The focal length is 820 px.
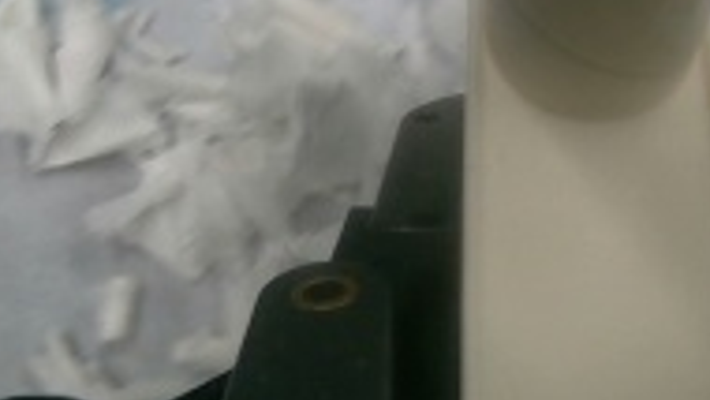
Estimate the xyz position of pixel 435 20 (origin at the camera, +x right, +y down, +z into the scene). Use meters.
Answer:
(0.023, -0.050, 0.222)

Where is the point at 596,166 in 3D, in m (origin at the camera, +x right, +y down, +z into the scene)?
(0.025, -0.003, 0.083)

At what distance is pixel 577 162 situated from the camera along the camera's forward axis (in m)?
0.083

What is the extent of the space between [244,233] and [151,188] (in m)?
0.022

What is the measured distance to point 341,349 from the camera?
6.7 centimetres

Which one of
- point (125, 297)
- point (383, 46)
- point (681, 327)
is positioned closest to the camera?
point (681, 327)

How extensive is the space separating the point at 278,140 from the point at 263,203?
0.056ft

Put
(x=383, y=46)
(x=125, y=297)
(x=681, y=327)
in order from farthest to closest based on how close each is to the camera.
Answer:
(x=383, y=46) → (x=125, y=297) → (x=681, y=327)

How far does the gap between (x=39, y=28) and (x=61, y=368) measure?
7.3 centimetres

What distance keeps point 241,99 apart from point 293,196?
0.098ft

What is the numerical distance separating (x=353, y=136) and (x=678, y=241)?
12.6 centimetres

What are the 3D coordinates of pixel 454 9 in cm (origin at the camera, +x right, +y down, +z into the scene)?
(2.8, -5.4, 22.6)

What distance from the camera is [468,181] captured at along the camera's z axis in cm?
8.4

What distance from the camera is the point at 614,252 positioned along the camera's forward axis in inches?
3.04

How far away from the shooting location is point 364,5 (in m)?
0.221

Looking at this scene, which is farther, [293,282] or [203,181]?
[203,181]

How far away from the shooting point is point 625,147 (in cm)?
8.3

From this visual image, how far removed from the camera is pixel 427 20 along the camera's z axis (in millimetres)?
222

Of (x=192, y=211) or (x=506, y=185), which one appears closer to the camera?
(x=506, y=185)

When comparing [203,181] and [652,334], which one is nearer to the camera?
[652,334]

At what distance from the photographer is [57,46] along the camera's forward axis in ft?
0.620

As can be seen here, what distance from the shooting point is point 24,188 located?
186mm
